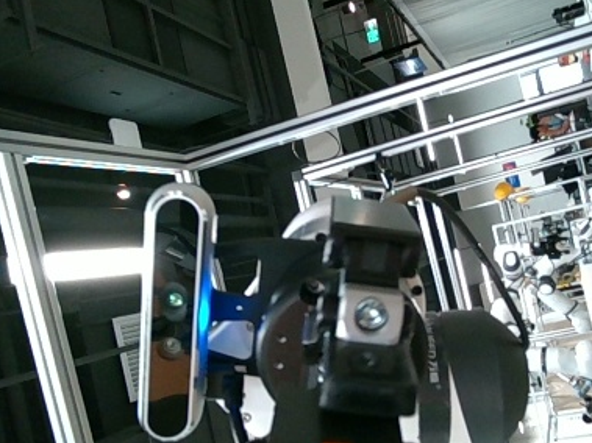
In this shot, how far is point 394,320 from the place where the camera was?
134 millimetres

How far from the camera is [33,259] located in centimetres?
100.9

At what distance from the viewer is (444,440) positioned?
1.000ft

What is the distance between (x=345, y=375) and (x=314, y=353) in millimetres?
98

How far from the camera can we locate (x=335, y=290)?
149mm

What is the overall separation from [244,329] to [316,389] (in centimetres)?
16.1

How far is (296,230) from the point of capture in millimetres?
336

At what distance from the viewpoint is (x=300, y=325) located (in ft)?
0.88

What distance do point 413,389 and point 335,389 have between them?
0.02 metres

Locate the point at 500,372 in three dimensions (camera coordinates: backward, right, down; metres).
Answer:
(-0.307, 0.109, 0.080)

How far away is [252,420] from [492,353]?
0.13 metres

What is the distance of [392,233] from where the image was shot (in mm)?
142

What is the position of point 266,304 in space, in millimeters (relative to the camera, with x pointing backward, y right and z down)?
(-294, -14, 41)

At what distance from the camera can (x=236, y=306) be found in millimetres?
306

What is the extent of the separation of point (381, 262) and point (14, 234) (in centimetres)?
96.9

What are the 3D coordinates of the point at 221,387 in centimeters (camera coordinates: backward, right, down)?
(-30.8, -3.7, 8.4)

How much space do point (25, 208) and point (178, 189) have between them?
0.81 metres

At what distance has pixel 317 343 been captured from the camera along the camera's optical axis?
0.19 m
